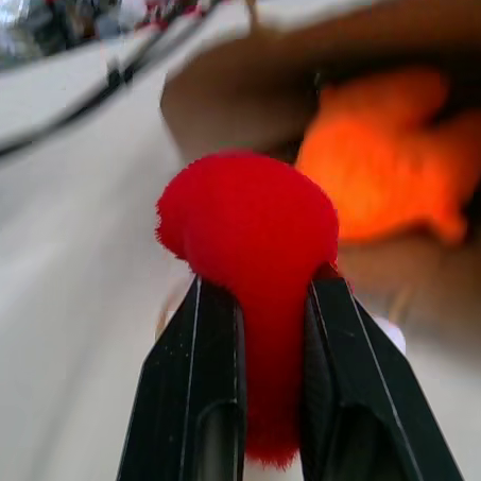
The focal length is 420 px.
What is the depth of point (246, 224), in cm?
7.4
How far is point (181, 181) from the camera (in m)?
0.087
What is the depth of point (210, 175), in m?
0.082
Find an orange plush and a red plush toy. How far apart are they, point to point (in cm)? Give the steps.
Orange plush: at (395, 172), depth ≈ 18.2 cm
Red plush toy: at (253, 226), depth ≈ 7.4 cm
Difference across the image ≈ 7.2 cm
Depth difference = 18.2 − 7.4 = 10.8 cm
Distance = √(difference across the image² + depth difference²) = √(7.2² + 10.8²) = 13.0 cm
